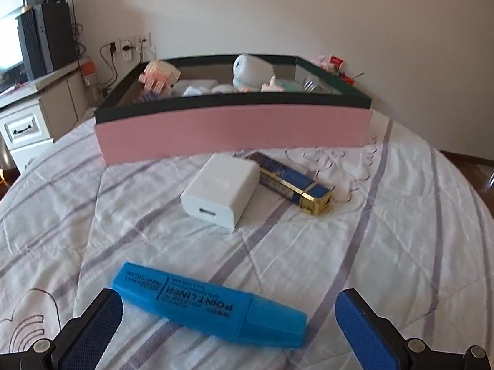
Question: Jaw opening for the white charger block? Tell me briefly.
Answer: It measures about 4.3 centimetres.

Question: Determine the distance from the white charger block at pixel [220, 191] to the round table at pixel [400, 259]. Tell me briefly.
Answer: Straight line: 13.1 centimetres.

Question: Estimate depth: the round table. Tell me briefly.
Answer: Around 14.2 centimetres.

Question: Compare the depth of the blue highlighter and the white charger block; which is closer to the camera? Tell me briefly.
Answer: The blue highlighter, it seems.

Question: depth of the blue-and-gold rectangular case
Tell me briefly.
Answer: It's 18.5 centimetres away.

